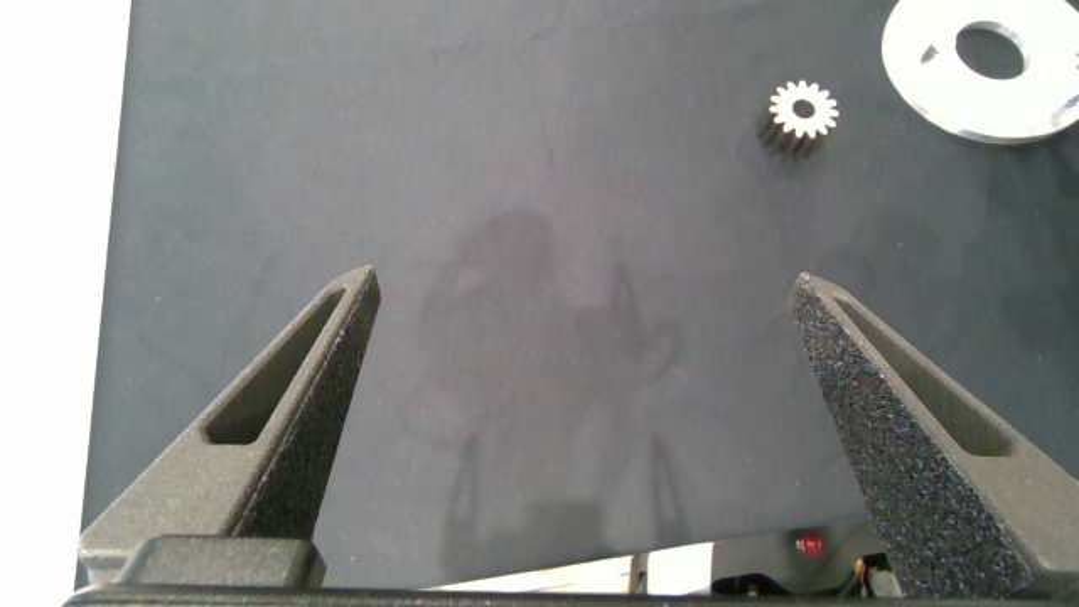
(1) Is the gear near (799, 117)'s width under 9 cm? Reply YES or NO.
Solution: YES
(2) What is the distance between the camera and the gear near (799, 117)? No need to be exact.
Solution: 35 cm
